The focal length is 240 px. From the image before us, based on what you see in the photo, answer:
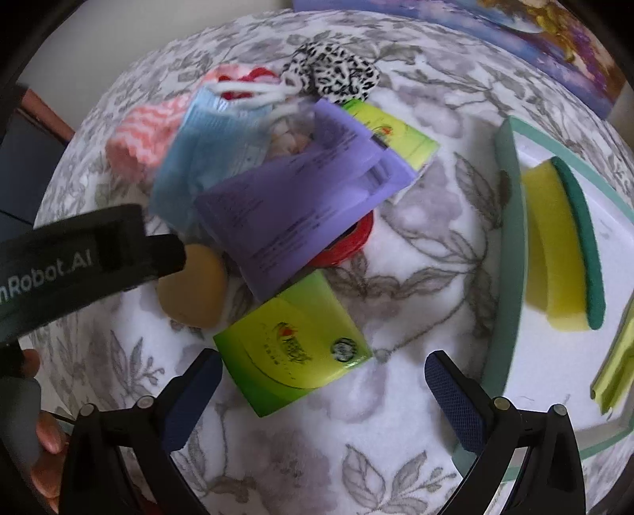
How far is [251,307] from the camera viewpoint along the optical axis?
0.427 feet

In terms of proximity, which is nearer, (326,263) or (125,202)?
(326,263)

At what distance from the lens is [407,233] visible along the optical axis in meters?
0.13

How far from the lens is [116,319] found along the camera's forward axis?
0.14m

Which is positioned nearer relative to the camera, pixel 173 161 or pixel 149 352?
pixel 173 161

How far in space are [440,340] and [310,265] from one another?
0.08m

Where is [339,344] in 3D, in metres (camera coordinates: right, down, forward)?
(0.008, 0.027, 0.097)

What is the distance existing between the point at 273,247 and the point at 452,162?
0.13 metres

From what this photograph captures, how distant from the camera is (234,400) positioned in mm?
123

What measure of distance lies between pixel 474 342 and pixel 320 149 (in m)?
0.12

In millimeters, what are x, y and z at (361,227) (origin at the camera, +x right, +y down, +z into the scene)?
(20, -25, 116)

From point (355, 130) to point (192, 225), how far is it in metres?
0.10

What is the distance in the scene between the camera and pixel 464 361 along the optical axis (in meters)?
0.11

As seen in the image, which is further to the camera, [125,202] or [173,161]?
[125,202]

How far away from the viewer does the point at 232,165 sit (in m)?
0.11

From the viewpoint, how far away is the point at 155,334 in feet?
0.45

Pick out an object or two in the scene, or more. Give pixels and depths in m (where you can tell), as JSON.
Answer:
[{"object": "purple pack", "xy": [301, 210], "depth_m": 0.097}, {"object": "green packet", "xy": [295, 357], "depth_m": 0.099}, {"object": "yellow-green scrub sponge", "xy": [563, 246]}, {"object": "teal-rimmed tray", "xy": [511, 254], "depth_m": 0.102}, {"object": "red ring", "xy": [349, 242]}]

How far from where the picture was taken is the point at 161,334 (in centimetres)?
13.5
